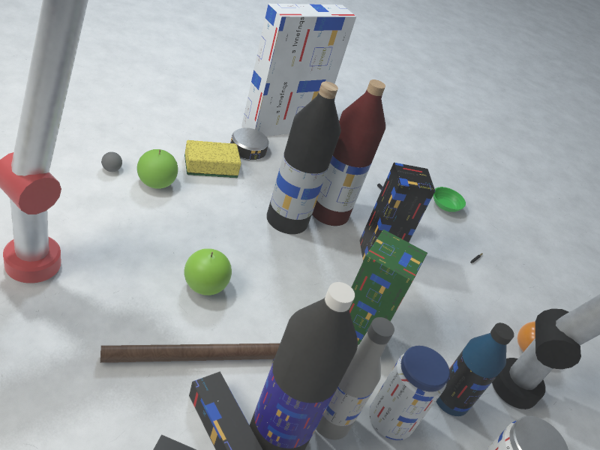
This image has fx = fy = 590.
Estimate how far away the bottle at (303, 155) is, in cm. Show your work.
Physical span ≈ 8.3 cm
Opposite edges: (285, 150), (329, 164)
Span in pixels = sqrt((329 - 285)^2 + (164 - 150)^2) = 46 px
Depth = focal length * physical span / span in pixels = 590 * 8.3 / 46 = 106.5 cm
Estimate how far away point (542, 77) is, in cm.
215.0
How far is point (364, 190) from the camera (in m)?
1.341
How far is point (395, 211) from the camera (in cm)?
106.9
